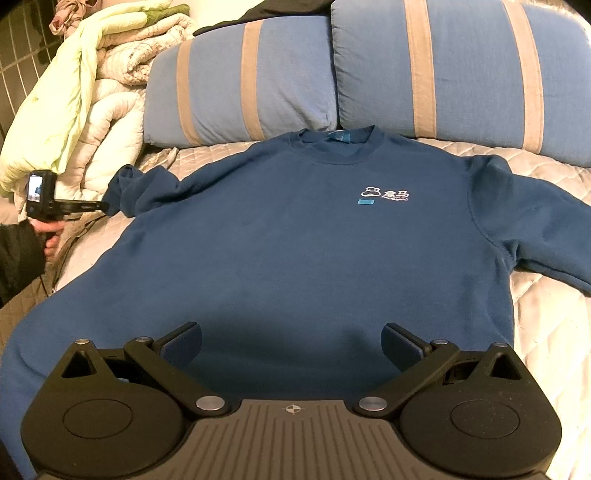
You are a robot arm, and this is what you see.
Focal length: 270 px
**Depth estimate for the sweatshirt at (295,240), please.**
~28.2cm

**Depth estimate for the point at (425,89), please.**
~39.9cm

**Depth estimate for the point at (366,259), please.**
~24.4cm

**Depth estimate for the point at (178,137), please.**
~65.8cm

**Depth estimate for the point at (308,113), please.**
~52.7cm

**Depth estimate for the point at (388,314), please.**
~19.7cm

